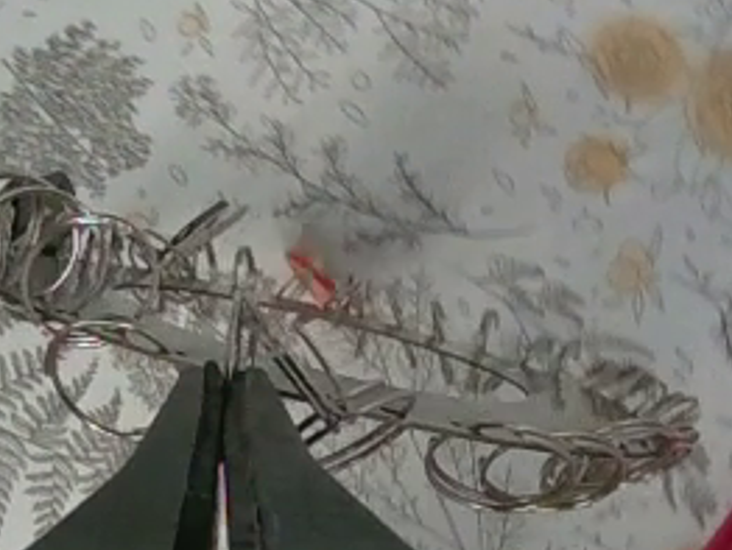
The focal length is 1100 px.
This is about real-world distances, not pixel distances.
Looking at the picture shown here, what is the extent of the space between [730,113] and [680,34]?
3.2 cm

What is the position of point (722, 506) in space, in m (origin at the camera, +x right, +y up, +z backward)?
(0.115, -0.076, -0.376)

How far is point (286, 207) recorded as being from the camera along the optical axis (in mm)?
371

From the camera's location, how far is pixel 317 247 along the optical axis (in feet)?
1.217

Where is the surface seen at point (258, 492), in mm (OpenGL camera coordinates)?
(-10, -19, -98)

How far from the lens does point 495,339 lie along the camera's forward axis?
1.226 ft

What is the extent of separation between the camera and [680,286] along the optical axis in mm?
380

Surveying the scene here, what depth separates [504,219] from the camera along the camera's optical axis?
377mm

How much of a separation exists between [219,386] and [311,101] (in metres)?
0.248

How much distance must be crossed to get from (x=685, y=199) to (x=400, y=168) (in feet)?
0.316

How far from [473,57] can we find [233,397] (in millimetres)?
270

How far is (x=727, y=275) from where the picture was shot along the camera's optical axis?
38.2 cm

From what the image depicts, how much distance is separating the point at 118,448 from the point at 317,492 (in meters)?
0.276

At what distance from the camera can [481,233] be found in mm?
376

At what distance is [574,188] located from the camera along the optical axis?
380 millimetres

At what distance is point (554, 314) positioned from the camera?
37.6 centimetres

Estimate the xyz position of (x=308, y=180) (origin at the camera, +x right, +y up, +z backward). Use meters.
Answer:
(-0.020, 0.032, -0.372)
